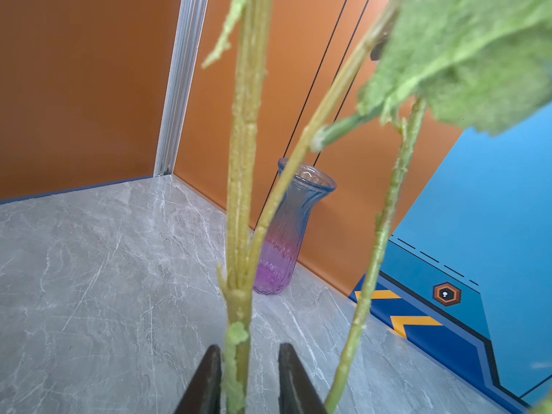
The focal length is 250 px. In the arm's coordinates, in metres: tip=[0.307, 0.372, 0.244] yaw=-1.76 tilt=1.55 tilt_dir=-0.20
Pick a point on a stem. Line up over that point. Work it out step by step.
Stem: at (387, 214)
Going straight down, the gripper lands at: (247, 355)
Gap right in the picture ≈ 0.063 m
Gap up in the picture ≈ 0.056 m
Picture right, in the arm's axes = (cos(yaw), sin(yaw)) = (cos(-1.76), sin(-1.76)) = (-0.188, -0.982)
Picture up, in the arm's axes = (-sin(yaw), cos(yaw)) = (0.982, -0.188)
Move = gap right × picture right + gap up × picture up = 0.063 × (-0.188, -0.982) + 0.056 × (0.982, -0.188) = (0.043, -0.072) m
Goal = tip + move = (0.307, 0.372) + (0.043, -0.072) = (0.350, 0.300) m
Length of the move = √(0.043² + (-0.072)²) = 0.084 m
Lined up to begin with (within 0.02 m)? 0.084 ≥ 0.02, so no
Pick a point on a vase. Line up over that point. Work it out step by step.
Vase: at (311, 186)
Going straight down, the gripper lands at: (247, 355)
Gap right in the picture ≈ 0.106 m
Gap up in the picture ≈ 0.277 m
Picture right, in the arm's axes = (cos(yaw), sin(yaw)) = (cos(-1.76), sin(-1.76)) = (-0.188, -0.982)
Picture up, in the arm's axes = (-sin(yaw), cos(yaw)) = (0.982, -0.188)
Move = gap right × picture right + gap up × picture up = 0.106 × (-0.188, -0.982) + 0.277 × (0.982, -0.188) = (0.252, -0.156) m
Goal = tip + move = (0.307, 0.372) + (0.252, -0.156) = (0.559, 0.216) m
Length of the move = √(0.252² + (-0.156)²) = 0.296 m
Lined up to begin with (within 0.02 m)? 0.296 ≥ 0.02, so no
